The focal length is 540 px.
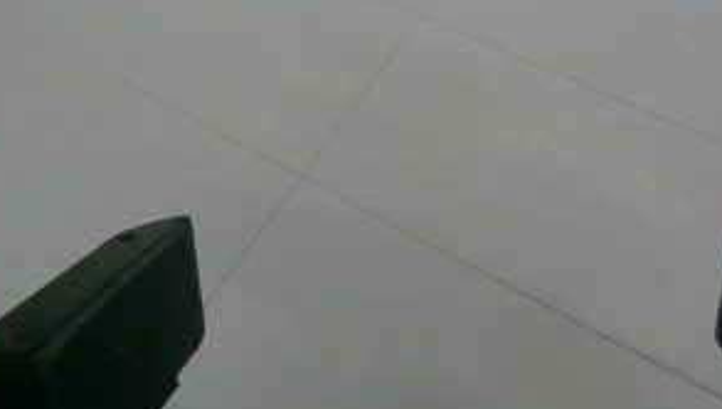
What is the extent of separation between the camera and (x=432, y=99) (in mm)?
218

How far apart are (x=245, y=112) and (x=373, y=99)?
0.05 metres

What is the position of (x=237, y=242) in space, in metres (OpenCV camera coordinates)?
(-0.044, 0.014, 0.199)

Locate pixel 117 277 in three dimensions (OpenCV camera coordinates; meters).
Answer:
(-0.032, 0.010, 0.073)

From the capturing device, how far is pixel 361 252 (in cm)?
19.3

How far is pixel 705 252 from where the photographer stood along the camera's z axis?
18.1cm

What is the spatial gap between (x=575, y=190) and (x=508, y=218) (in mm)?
28

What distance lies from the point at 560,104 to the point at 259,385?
15.5 cm

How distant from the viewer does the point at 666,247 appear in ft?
0.60

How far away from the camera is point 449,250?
191 mm

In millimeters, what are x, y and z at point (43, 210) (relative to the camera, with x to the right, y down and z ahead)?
(-119, 2, 212)

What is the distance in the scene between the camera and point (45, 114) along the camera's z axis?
0.759 ft

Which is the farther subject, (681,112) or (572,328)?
(681,112)

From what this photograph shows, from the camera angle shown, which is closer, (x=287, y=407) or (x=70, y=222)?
(x=287, y=407)

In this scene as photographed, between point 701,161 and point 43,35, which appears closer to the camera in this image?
point 701,161

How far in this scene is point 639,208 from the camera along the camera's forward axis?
19.0 centimetres

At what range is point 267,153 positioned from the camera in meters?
0.21

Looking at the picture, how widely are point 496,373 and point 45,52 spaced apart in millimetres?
230

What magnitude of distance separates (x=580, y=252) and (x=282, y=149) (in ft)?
0.39

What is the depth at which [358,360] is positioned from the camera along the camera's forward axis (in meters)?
0.18

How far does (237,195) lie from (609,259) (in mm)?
139

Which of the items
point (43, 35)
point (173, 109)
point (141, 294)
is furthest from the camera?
point (43, 35)

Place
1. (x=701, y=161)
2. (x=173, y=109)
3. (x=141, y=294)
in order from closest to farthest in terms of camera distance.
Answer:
(x=141, y=294), (x=701, y=161), (x=173, y=109)
